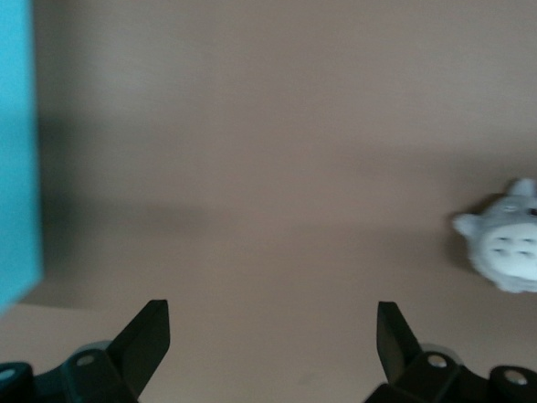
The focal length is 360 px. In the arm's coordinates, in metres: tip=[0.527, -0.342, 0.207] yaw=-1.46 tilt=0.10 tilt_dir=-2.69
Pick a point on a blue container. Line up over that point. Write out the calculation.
Blue container: at (15, 138)
Where the gripper would land: (278, 210)
Offset right in the picture ≈ -0.238 m
Offset up in the picture ≈ 0.082 m
Picture right, in the arm's axes = (cos(yaw), sin(yaw)) = (cos(-1.46), sin(-1.46)) = (0.111, -0.994)
Picture up, in the arm's axes = (-sin(yaw), cos(yaw)) = (0.994, 0.111)
Move = offset right · picture right + offset up · picture up = -0.238 · (0.111, -0.994) + 0.082 · (0.994, 0.111) = (0.055, 0.246) m
New position = tip + move = (0.527, -0.342) + (0.055, 0.246) = (0.582, -0.096) m
Distance to move = √(0.055² + 0.246²) = 0.252 m
Lined up before moving (within 0.02 m)? 0.252 ≥ 0.02, so no
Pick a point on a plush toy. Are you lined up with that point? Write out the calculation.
Plush toy: at (522, 247)
Where the gripper would land: (278, 210)
Offset right in the picture ≈ 0.229 m
Offset up in the picture ≈ -0.029 m
Picture right, in the arm's axes = (cos(yaw), sin(yaw)) = (cos(-1.46), sin(-1.46)) = (0.111, -0.994)
Picture up, in the arm's axes = (-sin(yaw), cos(yaw)) = (0.994, 0.111)
Move = offset right · picture right + offset up · picture up = 0.229 · (0.111, -0.994) + (-0.029) · (0.994, 0.111) = (-0.003, -0.231) m
New position = tip + move = (0.527, -0.342) + (-0.003, -0.231) = (0.524, -0.573) m
Distance to move = √((-0.003)² + (-0.231)²) = 0.231 m
Lined up (within 0.02 m)? 0.231 ≥ 0.02, so no
